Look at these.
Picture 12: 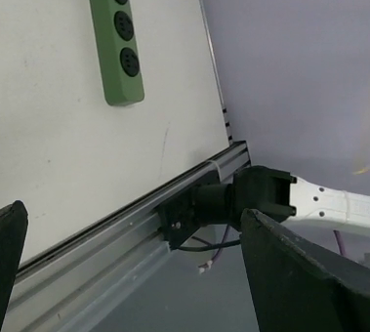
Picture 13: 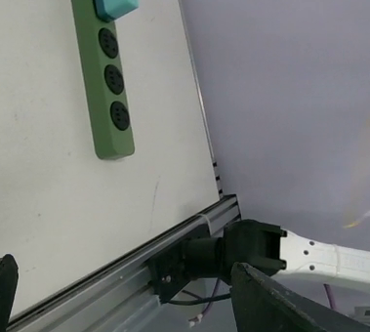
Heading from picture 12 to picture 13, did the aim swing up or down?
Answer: Up
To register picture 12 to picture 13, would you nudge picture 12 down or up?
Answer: Down
